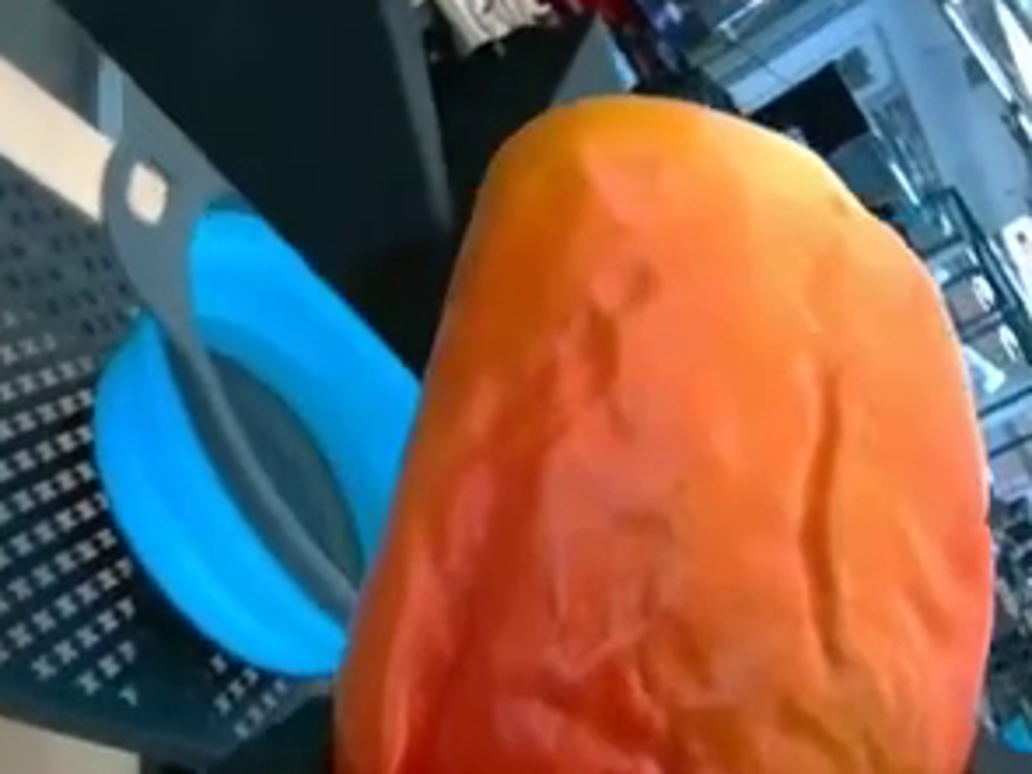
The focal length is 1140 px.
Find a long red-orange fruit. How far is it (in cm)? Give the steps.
Position in the image: (662, 677)
Edges: (355, 628), (980, 664)
Size in the image = sqrt((980 - 355)**2 + (664 - 628)**2) = 626 px
True size ~ 4.8 cm
Depth = focal length * true size / size in the image = 1140 * 4.8 / 626 = 8.7 cm
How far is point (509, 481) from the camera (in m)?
0.085
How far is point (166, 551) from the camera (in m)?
0.354
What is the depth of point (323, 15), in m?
0.090
